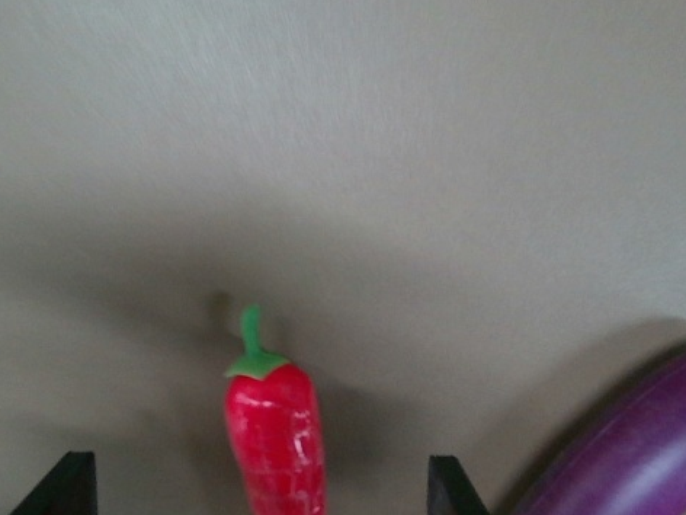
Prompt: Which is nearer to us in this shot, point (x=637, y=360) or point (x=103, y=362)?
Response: Should be point (x=103, y=362).

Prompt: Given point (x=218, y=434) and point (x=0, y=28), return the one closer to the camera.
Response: Point (x=0, y=28) is closest.

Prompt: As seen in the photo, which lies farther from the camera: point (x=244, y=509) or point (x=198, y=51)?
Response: I'd go with point (x=244, y=509).

